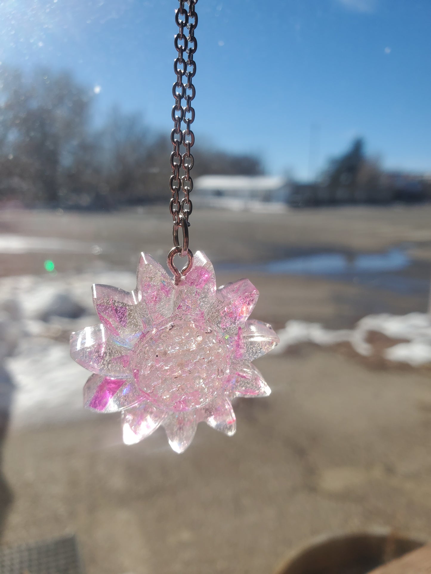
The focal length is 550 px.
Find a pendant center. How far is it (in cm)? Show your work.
Position in the image: (181, 365)
Endpoints: (135, 377), (227, 352)
Apparent size = √((227 - 135)² + (377 - 352)²) = 95 px
Actual size ≈ 1.9 cm
Distance = focal length · actual size / apparent size = 550 · 1.9 / 95 = 11.0 cm
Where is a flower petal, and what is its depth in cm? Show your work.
Position in the image: (155, 288)
Endpoints: (145, 253), (164, 318)
Apparent size = √((164 - 145)² + (318 - 253)²) = 68 px
Actual size ≈ 1.3 cm
Distance = focal length · actual size / apparent size = 550 · 1.3 / 68 = 10.5 cm
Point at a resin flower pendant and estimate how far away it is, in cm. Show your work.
Position in the image: (172, 351)
Endpoints: (89, 377), (269, 325)
Apparent size = √((269 - 89)² + (377 - 325)²) = 187 px
Actual size ≈ 3.7 cm
Distance = focal length · actual size / apparent size = 550 · 3.7 / 187 = 10.9 cm
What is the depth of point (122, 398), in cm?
10.9
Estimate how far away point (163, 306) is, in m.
0.106
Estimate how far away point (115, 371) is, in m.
0.107
